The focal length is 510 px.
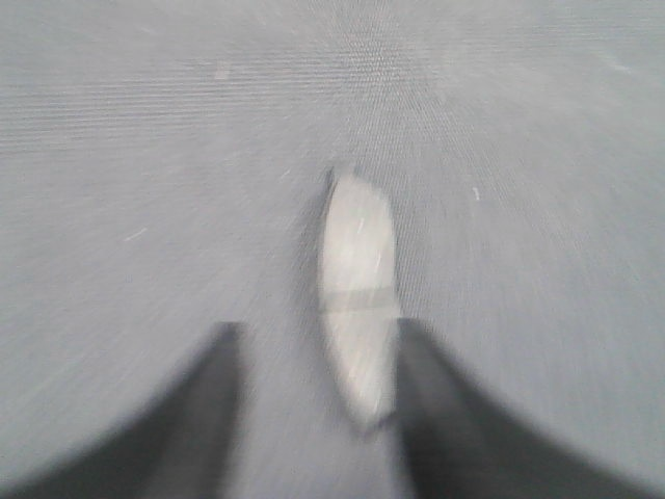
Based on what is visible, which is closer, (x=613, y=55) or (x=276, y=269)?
(x=276, y=269)

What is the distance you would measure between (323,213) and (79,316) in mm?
116

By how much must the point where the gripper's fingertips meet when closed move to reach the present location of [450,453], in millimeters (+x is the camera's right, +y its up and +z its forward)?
(18, -1, -49)

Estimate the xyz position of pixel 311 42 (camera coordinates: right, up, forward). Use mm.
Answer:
(-5, 96, 268)

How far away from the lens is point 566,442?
0.241m

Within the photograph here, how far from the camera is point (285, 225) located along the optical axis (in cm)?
24.6

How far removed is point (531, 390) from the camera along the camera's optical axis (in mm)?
244

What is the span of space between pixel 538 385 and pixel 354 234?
0.371 feet

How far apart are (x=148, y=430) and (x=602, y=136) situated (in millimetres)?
280

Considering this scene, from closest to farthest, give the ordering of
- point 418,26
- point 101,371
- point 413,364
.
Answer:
point 413,364, point 101,371, point 418,26

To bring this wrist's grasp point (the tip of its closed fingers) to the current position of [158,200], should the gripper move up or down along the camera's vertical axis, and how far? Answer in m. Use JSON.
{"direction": "up", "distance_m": 0.042}

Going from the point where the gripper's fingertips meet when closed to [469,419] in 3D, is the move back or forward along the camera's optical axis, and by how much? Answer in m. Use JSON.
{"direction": "back", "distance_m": 0.043}

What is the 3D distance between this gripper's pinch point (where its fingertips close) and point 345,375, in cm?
10.8

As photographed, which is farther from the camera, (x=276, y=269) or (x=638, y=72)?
(x=638, y=72)

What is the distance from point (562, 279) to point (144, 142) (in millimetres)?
215

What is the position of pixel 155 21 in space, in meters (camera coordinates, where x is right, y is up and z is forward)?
(-0.083, 0.103, 0.259)

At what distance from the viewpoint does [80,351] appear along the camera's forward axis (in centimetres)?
22.3

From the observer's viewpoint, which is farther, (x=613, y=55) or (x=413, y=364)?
(x=613, y=55)

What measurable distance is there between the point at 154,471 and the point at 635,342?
0.860 feet

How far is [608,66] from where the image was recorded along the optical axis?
11.35 inches

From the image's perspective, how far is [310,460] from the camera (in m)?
0.226

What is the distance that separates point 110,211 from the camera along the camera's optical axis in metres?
0.236

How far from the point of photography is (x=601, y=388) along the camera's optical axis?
0.816ft

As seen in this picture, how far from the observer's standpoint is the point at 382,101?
0.267 m

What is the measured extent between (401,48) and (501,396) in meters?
0.182

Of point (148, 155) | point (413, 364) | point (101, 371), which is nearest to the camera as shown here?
point (413, 364)

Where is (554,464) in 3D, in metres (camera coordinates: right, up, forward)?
(0.030, -0.030, 0.066)
